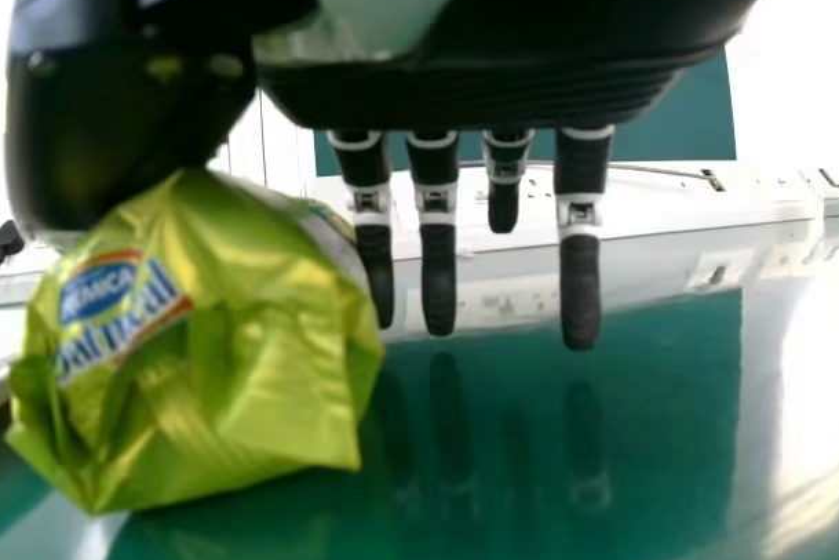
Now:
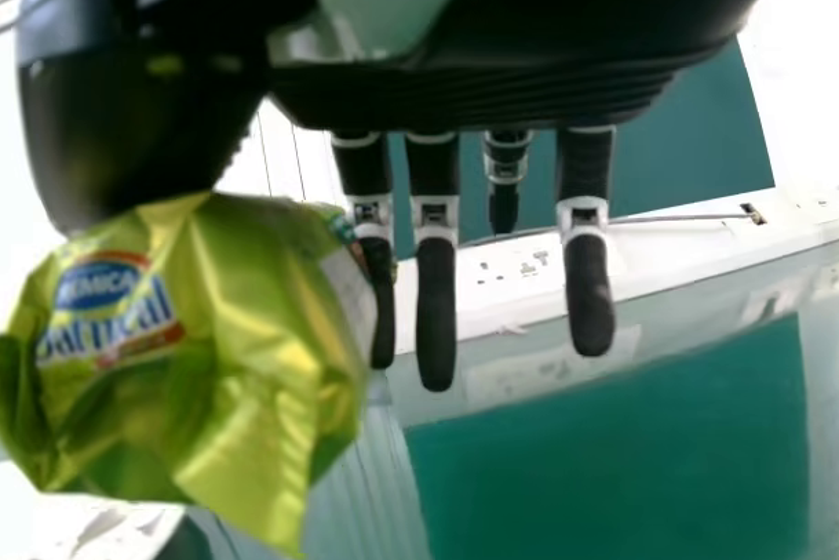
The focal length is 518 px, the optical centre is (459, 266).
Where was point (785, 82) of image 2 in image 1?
[743, 59]
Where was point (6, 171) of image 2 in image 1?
out of view
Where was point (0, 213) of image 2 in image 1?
out of view
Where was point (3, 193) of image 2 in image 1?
out of view
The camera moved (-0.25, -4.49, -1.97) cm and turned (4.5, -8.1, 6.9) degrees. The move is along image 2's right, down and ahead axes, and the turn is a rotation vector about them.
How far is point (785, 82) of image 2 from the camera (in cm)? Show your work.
In image 1: (743, 59)
Lens distortion: too large to triangulate
Depth ≈ 74.1 cm
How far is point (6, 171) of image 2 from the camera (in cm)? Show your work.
In image 1: out of view, so can't triangulate
Depth ≈ 51.8 cm
